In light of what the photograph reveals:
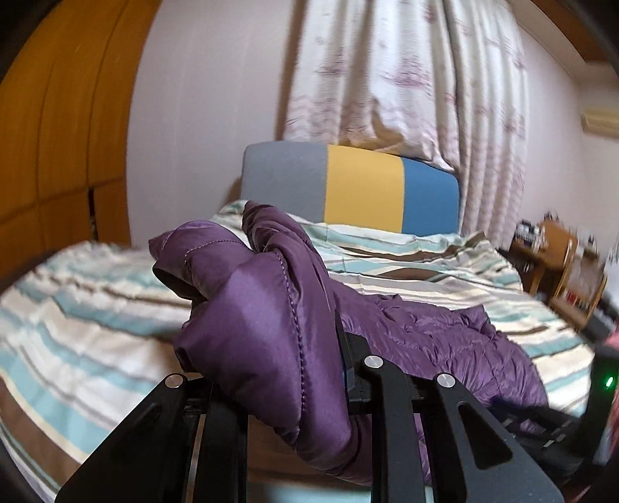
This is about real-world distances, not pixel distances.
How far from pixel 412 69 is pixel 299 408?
1.433m

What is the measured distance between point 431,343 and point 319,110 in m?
1.211

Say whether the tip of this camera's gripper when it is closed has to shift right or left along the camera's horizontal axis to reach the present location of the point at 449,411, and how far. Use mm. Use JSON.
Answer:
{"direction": "right", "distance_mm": 40}

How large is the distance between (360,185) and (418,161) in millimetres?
394

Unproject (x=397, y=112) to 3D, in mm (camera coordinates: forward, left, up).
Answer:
(987, -446, 741)

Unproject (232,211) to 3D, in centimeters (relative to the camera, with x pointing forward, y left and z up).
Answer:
(96.6, 32.8, 20.1)

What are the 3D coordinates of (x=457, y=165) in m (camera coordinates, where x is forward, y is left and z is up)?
(1.092, -0.839, 0.527)

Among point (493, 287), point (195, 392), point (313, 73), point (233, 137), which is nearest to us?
point (195, 392)

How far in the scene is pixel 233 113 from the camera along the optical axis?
113.3 centimetres

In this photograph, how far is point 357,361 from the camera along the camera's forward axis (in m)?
0.079

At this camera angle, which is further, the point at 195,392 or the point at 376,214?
the point at 376,214

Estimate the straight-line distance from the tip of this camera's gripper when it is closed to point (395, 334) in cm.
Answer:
19.7

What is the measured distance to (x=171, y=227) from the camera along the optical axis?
1382mm

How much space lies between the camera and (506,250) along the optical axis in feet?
4.256

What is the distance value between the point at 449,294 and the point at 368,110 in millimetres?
970

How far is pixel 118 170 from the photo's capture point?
3.664 feet

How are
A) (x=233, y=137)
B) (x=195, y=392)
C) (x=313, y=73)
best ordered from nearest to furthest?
(x=195, y=392) < (x=313, y=73) < (x=233, y=137)

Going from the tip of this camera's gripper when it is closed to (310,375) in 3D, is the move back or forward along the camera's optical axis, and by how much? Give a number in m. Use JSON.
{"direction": "back", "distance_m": 0.065}

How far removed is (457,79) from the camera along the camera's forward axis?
2.957 feet

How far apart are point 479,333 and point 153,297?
0.569 m

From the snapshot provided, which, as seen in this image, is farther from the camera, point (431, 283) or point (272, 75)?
point (272, 75)

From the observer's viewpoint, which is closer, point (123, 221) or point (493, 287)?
point (493, 287)

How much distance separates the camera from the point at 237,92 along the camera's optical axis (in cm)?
108.1

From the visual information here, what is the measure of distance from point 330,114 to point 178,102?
0.939 metres

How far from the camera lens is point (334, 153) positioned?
1.033 metres

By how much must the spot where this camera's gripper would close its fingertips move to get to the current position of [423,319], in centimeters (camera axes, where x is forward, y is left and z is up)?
(20.5, -17.8, -6.1)

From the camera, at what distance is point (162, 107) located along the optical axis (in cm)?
107.0
